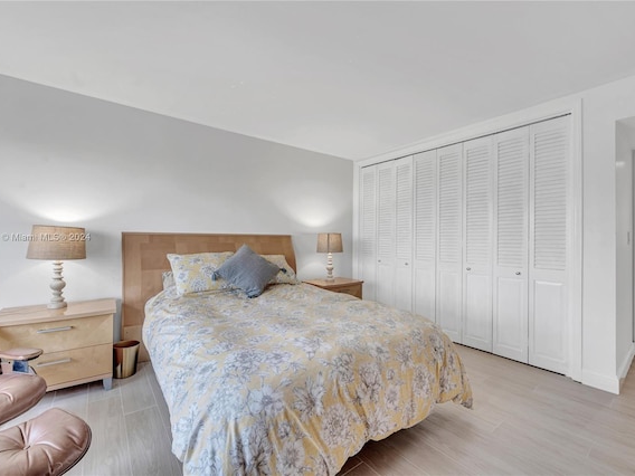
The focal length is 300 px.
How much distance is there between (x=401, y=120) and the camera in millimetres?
3250

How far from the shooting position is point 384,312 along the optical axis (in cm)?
218

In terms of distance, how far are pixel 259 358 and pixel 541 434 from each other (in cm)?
191

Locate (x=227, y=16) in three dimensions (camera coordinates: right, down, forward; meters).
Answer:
(-0.53, -1.31, 1.74)

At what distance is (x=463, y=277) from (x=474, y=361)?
900mm

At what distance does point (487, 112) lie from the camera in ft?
10.1

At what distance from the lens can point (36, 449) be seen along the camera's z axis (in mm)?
1055

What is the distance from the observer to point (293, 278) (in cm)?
340

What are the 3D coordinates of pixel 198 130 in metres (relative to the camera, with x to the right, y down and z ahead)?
(-1.34, -1.20, 3.29)

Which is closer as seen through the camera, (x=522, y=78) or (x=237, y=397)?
(x=237, y=397)

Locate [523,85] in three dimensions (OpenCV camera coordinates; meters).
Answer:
(1.71, -1.27, 2.57)

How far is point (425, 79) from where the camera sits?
8.07 ft

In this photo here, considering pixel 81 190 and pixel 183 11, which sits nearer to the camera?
pixel 183 11

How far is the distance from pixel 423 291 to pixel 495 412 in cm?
182

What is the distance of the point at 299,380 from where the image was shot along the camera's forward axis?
1.31 m

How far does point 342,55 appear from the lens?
6.93 ft

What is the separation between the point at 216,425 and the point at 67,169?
2.74 meters

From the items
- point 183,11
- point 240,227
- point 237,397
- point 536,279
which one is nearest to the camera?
point 237,397

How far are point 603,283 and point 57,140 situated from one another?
4818mm

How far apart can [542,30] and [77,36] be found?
2.97 metres

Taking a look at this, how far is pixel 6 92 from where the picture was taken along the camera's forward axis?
2.35 metres

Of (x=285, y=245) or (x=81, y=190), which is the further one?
(x=285, y=245)

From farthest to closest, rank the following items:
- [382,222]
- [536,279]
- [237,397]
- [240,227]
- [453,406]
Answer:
1. [382,222]
2. [240,227]
3. [536,279]
4. [453,406]
5. [237,397]
